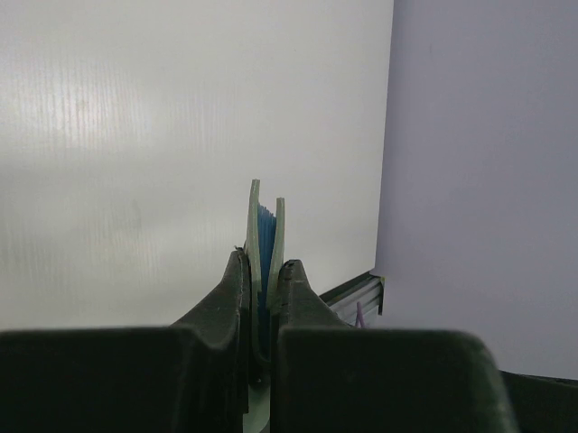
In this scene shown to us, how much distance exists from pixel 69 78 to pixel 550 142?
2.251 feet

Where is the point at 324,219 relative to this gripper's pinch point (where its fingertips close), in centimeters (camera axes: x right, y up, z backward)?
(6.2, 2.1, -44.0)

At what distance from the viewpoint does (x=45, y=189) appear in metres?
0.27

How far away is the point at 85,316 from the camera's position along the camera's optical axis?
30.3 centimetres

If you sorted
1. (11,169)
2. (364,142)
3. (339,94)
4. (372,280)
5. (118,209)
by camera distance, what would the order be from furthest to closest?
1. (372,280)
2. (364,142)
3. (339,94)
4. (118,209)
5. (11,169)

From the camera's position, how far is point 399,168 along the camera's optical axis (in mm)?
750

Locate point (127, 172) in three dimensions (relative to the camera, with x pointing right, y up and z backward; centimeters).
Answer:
(-14.6, 4.3, -31.5)

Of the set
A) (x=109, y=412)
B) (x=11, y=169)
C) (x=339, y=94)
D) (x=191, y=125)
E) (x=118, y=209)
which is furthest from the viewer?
(x=339, y=94)

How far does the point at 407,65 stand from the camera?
715mm

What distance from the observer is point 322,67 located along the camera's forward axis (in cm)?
52.8

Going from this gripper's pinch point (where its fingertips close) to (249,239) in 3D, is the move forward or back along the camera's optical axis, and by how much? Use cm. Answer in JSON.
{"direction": "back", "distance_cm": 1.8}

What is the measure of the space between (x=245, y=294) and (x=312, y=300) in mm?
19

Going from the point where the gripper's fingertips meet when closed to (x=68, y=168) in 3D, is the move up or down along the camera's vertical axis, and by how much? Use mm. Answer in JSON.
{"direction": "up", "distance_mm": 60}

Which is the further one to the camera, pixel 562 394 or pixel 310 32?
pixel 310 32

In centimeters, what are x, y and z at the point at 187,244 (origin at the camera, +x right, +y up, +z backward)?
(-11.1, -2.5, -37.7)

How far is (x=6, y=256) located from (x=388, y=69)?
2.313 ft

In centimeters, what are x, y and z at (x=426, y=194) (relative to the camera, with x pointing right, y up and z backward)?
(27.7, 5.4, -72.3)

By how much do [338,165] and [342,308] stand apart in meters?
0.27

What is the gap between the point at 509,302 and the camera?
655mm

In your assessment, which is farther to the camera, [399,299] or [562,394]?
[399,299]

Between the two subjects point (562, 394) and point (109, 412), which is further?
point (562, 394)

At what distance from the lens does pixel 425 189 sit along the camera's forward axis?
723 mm

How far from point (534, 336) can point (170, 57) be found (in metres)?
0.73

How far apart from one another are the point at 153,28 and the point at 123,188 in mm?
146

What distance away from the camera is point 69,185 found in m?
0.28

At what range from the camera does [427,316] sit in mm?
753

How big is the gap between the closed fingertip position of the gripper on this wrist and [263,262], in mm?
24
